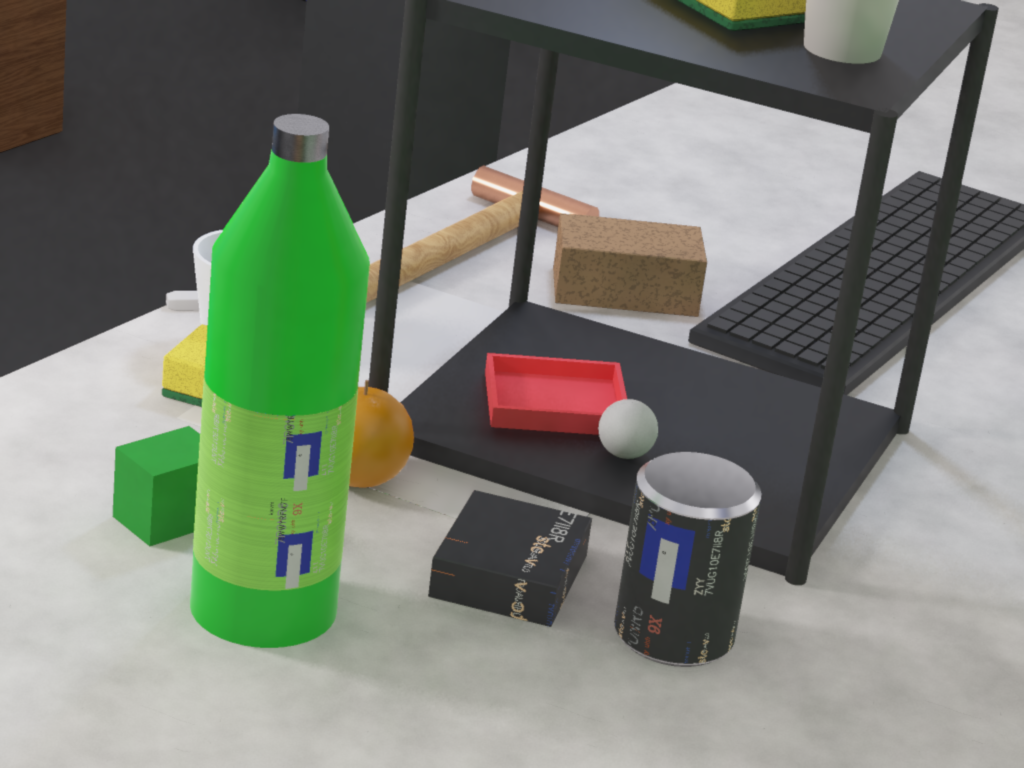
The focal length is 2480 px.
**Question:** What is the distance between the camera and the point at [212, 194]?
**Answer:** 3.70 metres

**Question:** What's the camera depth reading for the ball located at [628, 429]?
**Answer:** 1.65 metres

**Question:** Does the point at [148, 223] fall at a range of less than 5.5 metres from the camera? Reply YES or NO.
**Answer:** YES

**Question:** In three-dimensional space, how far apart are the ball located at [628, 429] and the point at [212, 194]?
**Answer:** 2.15 metres

